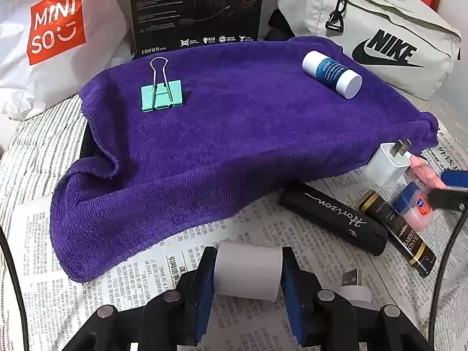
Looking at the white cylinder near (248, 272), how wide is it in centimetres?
3.0

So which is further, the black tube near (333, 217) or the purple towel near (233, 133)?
purple towel

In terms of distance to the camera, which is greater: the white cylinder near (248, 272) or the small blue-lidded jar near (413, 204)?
small blue-lidded jar

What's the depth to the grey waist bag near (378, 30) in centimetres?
23.9

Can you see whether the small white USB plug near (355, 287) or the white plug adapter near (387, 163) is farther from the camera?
white plug adapter

